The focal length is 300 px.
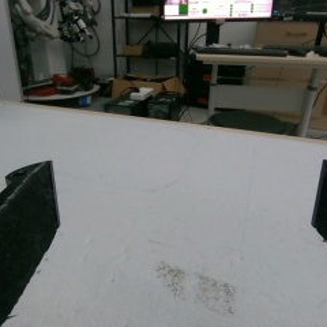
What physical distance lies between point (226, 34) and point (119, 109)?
177.0cm

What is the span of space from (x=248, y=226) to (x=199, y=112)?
2.464m

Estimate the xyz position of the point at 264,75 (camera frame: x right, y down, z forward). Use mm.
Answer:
(876, -761, 2584)

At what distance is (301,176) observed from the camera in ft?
1.048

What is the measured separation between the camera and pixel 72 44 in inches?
132.14

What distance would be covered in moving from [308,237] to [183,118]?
2334 mm

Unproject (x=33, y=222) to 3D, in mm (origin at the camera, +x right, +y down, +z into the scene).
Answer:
(-37, 17, 82)

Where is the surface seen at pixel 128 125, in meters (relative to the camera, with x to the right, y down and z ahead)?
(-0.054, -0.058, 0.454)

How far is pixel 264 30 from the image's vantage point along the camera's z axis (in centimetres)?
227.8

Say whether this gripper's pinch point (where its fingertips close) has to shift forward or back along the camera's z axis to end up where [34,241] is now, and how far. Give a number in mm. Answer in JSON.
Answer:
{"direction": "back", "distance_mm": 30}

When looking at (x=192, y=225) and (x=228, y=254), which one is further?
(x=192, y=225)

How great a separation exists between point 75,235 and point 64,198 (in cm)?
5.6

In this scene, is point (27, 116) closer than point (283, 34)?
Yes

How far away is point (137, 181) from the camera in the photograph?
0.972 feet

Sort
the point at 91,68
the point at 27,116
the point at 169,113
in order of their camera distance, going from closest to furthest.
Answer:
1. the point at 27,116
2. the point at 169,113
3. the point at 91,68

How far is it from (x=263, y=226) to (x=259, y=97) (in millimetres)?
1775

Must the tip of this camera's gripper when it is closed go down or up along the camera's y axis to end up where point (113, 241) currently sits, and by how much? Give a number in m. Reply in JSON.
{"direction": "down", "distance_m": 0.048}

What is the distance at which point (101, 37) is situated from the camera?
3321 mm

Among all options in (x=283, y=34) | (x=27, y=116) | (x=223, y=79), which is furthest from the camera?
(x=223, y=79)

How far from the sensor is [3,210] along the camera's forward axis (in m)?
0.067

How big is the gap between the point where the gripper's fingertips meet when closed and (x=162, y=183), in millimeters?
182

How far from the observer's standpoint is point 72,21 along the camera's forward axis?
287.2 cm

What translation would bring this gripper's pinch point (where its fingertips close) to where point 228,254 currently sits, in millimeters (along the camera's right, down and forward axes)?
(40, 54, 94)

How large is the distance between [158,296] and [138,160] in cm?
19.2

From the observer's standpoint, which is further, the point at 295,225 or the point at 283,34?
the point at 283,34

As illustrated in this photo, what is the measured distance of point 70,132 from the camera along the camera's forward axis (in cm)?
42.1

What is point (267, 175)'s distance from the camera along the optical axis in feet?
1.046
